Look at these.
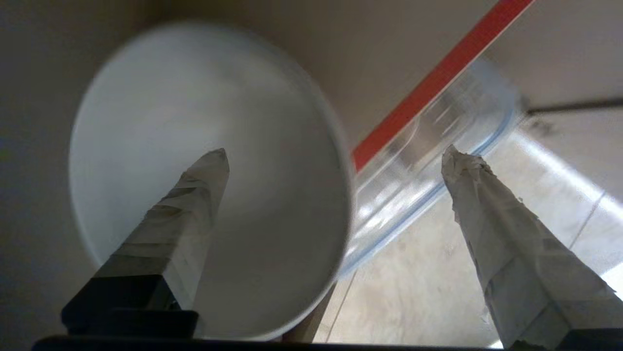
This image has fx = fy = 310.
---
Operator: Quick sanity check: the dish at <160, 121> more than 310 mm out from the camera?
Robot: No.
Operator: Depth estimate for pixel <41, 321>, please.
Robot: 242 mm.
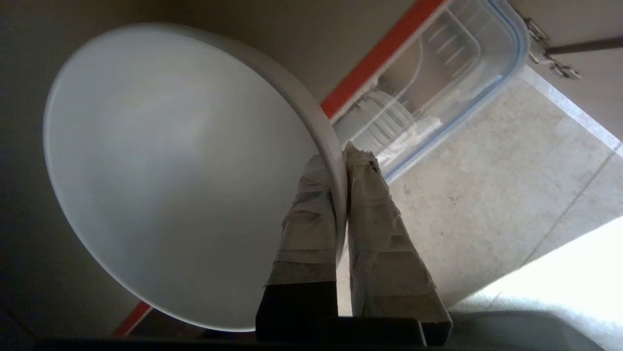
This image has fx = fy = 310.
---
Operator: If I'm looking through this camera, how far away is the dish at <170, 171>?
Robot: 176 mm.
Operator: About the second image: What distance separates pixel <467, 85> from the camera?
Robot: 309 mm.
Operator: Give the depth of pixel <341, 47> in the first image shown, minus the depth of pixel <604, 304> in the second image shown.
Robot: -456 mm.
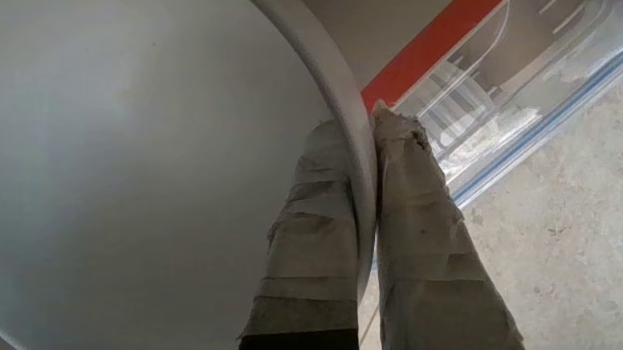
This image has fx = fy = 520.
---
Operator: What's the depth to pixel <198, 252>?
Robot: 168 mm.
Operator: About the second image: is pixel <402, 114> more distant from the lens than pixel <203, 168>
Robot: Yes.
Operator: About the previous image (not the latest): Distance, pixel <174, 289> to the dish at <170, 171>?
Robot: 65 mm.
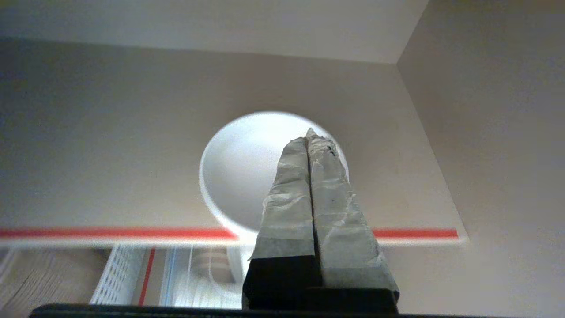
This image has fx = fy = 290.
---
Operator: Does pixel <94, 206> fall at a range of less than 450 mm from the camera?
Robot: Yes.
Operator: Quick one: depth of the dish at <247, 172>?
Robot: 253 mm.
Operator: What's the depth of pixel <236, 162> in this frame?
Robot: 253 mm.
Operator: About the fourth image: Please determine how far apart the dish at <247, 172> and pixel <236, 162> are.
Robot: 13 mm.
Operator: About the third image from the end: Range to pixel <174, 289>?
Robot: 168 mm.
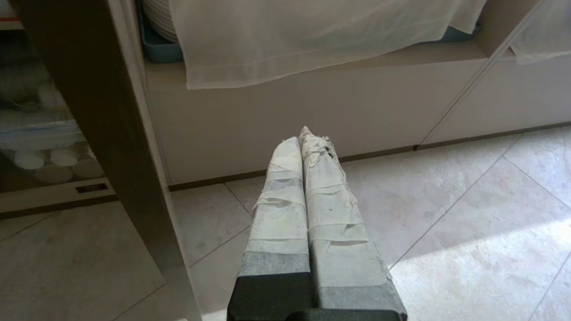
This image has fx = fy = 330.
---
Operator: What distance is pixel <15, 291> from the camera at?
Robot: 735 mm.
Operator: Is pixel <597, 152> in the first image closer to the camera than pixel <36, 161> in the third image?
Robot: No.
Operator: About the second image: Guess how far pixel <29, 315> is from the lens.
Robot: 328 mm.
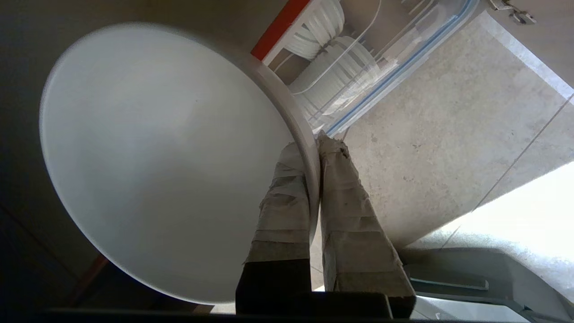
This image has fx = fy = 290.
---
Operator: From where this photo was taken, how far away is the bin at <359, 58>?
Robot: 353 mm.
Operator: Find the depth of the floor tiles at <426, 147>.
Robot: 642 mm.
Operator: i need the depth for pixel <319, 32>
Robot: 361 mm.
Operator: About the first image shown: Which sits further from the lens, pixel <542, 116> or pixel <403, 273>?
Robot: Pixel <403, 273>.
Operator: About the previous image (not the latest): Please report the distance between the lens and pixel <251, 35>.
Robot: 613 mm.
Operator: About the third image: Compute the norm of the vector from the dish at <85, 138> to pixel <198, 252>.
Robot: 49 mm.
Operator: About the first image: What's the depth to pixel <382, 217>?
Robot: 356 mm.
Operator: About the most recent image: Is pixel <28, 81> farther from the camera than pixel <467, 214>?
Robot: No.
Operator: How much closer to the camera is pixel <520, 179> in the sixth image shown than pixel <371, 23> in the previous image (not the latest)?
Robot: 96 mm.
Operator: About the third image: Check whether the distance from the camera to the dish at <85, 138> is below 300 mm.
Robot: Yes.
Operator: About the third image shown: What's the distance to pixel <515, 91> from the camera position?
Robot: 325 mm.
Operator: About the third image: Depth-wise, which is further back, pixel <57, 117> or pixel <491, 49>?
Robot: Pixel <491, 49>.
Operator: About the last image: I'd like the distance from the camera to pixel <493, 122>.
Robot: 574 mm.
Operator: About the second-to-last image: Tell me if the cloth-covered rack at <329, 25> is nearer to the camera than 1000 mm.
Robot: Yes.
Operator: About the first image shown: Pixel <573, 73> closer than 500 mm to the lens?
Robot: Yes.
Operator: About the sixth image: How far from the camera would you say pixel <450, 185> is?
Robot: 651 mm.
